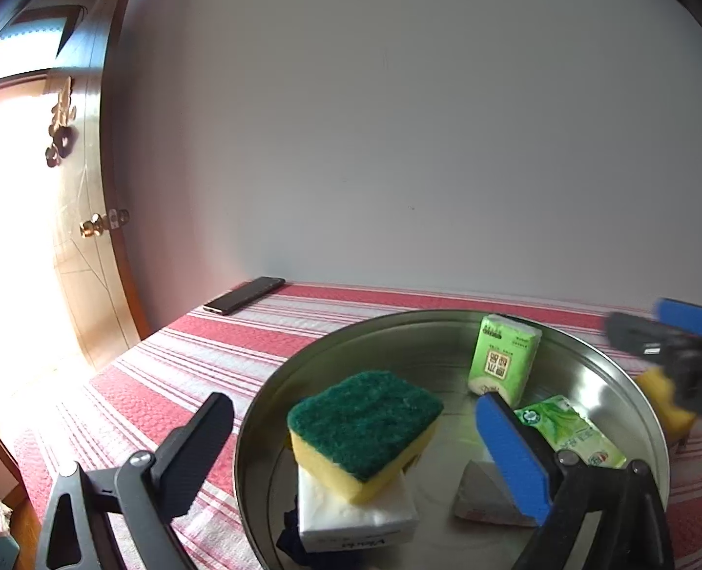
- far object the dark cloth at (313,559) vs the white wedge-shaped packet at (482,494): white wedge-shaped packet
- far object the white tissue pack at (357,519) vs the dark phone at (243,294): dark phone
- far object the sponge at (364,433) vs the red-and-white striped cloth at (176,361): red-and-white striped cloth
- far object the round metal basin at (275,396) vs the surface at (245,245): surface at (245,245)
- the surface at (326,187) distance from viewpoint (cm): 46.1
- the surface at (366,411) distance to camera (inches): 4.4
